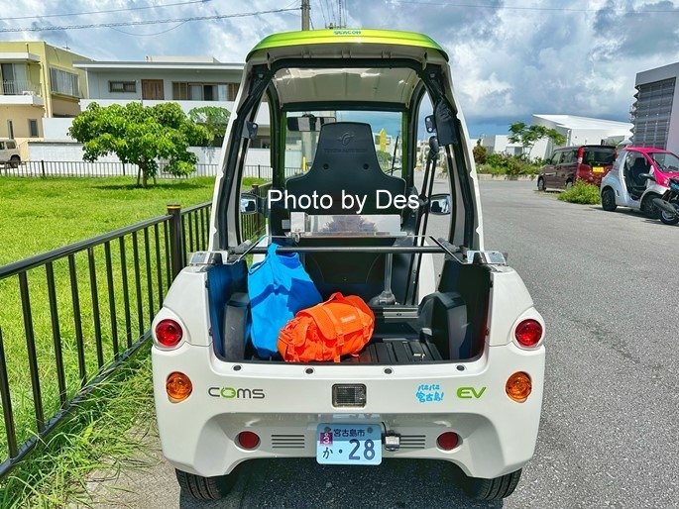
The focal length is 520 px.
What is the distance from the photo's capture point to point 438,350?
109 inches

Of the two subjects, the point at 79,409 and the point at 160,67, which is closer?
the point at 79,409

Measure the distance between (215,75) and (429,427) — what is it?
35.3 meters

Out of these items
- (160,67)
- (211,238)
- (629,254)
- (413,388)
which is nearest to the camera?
(413,388)

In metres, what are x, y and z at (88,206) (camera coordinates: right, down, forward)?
(-6.34, -1.22, 13.12)

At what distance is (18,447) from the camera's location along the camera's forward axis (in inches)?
104

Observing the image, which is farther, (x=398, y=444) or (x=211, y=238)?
(x=211, y=238)

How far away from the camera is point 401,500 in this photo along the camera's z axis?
8.54ft

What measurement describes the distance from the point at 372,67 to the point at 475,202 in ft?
3.11

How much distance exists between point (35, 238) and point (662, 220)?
46.8ft

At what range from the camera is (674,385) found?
3916 mm

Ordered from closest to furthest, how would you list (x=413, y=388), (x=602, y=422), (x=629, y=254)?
(x=413, y=388) → (x=602, y=422) → (x=629, y=254)

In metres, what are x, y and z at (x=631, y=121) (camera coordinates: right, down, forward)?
(12.90, -5.88, 22.89)

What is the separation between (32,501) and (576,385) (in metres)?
3.55

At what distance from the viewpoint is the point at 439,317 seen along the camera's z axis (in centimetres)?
275

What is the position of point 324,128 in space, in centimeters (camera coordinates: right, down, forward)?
(-10, -87, 358)

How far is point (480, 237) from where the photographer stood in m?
2.74

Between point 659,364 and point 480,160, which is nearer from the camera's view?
point 659,364

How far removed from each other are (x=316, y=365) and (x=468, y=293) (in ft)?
3.01

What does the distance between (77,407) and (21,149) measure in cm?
3587

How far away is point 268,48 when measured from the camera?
245 cm

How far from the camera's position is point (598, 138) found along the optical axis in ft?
143

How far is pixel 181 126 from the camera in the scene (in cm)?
2072
